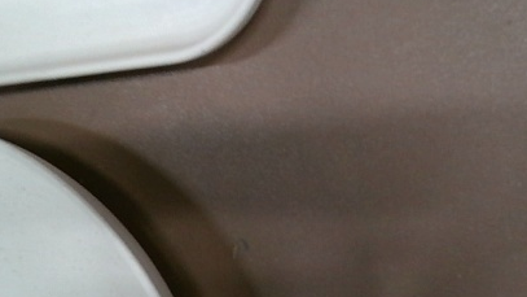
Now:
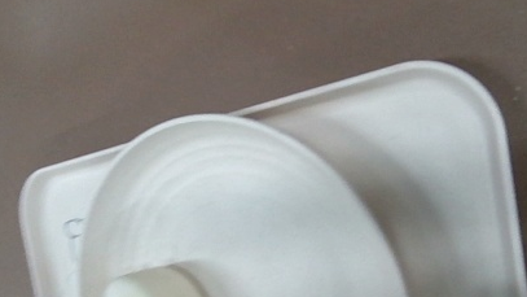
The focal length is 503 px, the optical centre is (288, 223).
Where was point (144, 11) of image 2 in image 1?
out of view
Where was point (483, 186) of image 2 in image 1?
out of view
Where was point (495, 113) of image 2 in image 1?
out of view
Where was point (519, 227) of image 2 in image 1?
out of view
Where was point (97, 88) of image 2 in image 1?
out of view
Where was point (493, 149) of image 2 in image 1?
out of view
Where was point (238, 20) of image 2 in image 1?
out of view
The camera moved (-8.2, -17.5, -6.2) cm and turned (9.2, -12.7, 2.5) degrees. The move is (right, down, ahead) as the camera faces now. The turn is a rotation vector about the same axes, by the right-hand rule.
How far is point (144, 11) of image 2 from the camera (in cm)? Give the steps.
Same point in image 1: out of view, so can't triangulate
Depth by eye ≈ 28.4 cm
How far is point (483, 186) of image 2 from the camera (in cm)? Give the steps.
Same point in image 1: out of view, so can't triangulate
Depth by eye ≈ 20.3 cm
